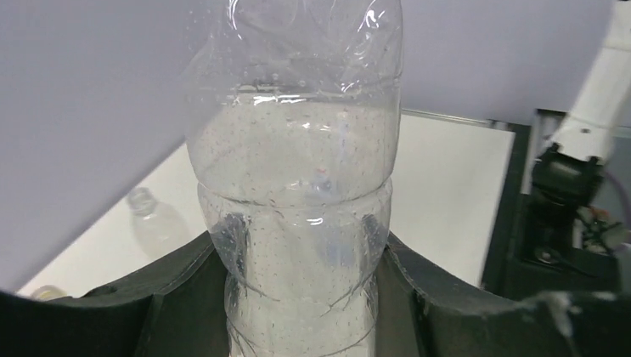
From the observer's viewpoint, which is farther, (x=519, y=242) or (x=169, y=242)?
(x=519, y=242)

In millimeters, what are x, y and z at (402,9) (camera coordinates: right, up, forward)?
(185, 356, 774)

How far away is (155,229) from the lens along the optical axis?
0.47m

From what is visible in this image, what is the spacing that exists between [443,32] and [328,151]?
0.77 meters

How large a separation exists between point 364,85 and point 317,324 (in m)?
0.07

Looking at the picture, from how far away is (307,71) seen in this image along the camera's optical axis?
0.358 feet

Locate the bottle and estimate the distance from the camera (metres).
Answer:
[298,185], 0.107 metres

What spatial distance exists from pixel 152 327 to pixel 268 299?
0.162ft

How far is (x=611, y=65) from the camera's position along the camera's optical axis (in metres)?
0.42

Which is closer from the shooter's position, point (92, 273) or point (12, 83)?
point (12, 83)

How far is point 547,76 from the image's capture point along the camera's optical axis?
28.53 inches

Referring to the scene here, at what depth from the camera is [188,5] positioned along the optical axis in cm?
82.0

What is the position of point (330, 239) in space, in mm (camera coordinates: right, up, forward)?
(5, -18, 109)

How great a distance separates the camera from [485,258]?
560 mm

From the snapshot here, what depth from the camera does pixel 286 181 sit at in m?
0.11

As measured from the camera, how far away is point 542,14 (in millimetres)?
661

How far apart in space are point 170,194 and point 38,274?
0.27 metres

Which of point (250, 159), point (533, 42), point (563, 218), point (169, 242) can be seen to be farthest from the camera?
point (533, 42)
